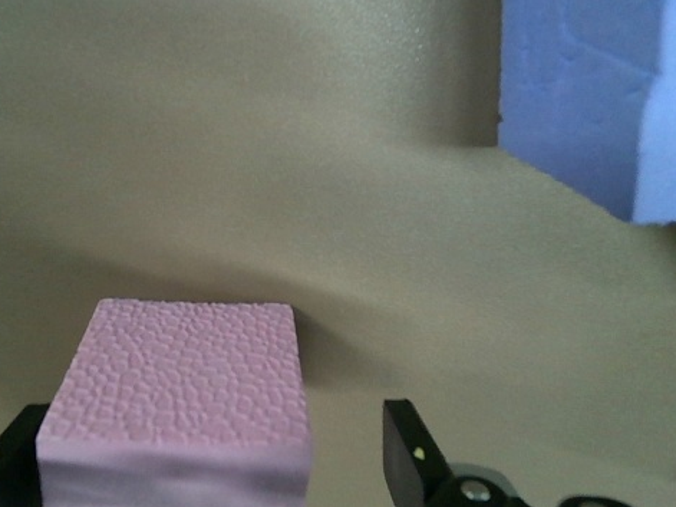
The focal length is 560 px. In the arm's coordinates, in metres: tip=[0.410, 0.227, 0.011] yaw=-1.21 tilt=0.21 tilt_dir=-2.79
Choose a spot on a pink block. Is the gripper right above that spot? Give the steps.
Pink block: pixel (177, 421)
Going straight down, the gripper lands at: (220, 408)
Offset right in the image ~ -0.008 m
Offset up in the image ~ 0.024 m, after correcting for the viewing angle (in raw pixels, the point is below the landing spot)
Image right, in the arm's axes = (cos(yaw), sin(yaw)) = (cos(-1.21), sin(-1.21)) = (0.353, -0.936)
Image up, in the arm's axes = (-sin(yaw), cos(yaw)) = (0.936, 0.353)
Move = offset right * image right + offset up * image up = -0.008 * (0.353, -0.936) + 0.024 * (0.936, 0.353) = (0.020, 0.016) m
Goal = tip + move = (0.410, 0.227) + (0.020, 0.016) = (0.430, 0.243) m
Length of the move = sqrt(0.020**2 + 0.016**2) = 0.026 m
Lined up (within 0.02 m)? 0.026 >= 0.02, so no
